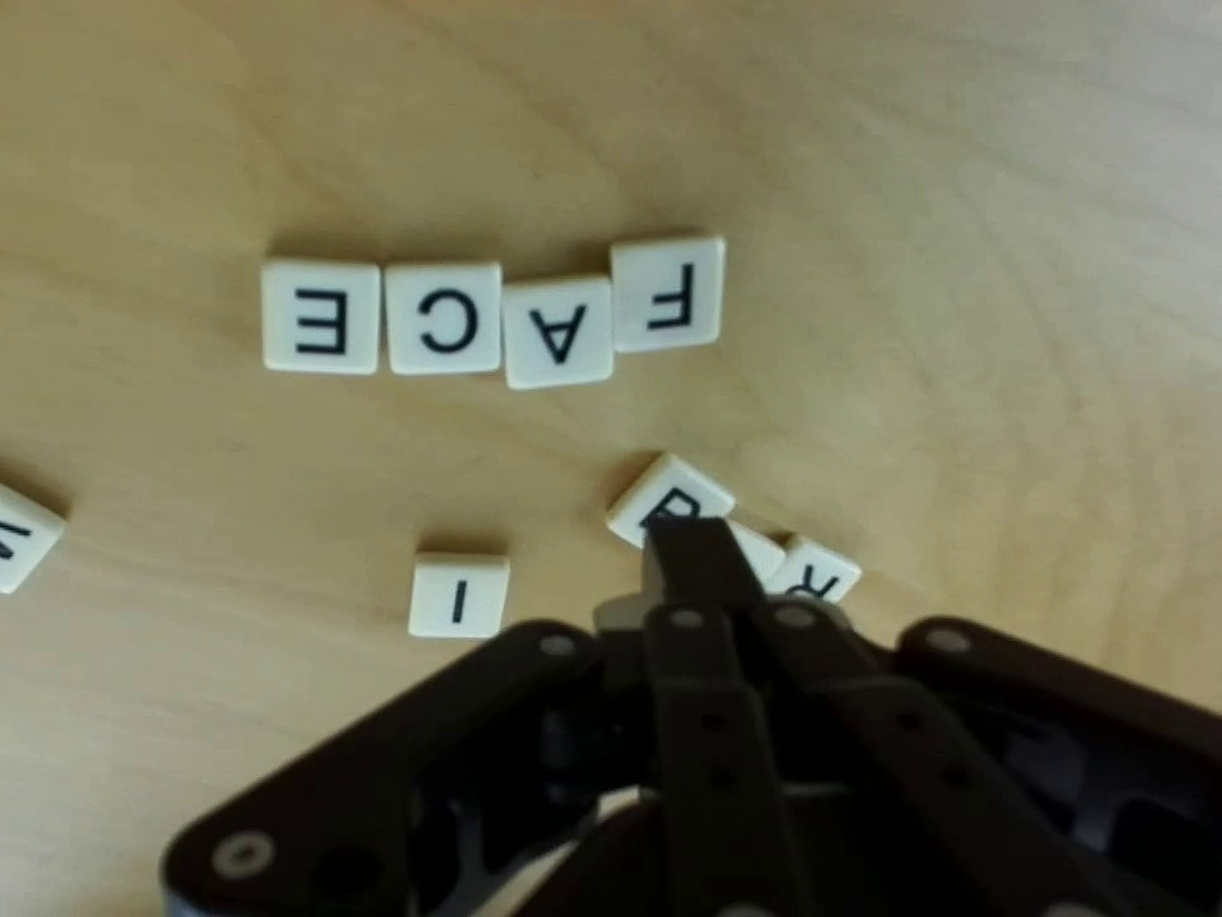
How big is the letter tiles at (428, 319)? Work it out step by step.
Actual span ≈ 1.9 cm
Endpoints: (387, 321), (501, 317)
Apparent span = √((501 − 387)² + (321 − 317)²) = 114 px
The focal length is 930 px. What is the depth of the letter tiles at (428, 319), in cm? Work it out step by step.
Depth = focal length × actual span ÷ apparent span = 930 × 1.9 ÷ 114 = 15.5 cm
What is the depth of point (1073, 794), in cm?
10.8
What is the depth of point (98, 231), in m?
0.142
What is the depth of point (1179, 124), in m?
0.159
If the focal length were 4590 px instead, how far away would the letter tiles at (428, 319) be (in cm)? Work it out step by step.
Depth = focal length × actual span ÷ apparent span = 4590 × 1.9 ÷ 114 = 76.5 cm
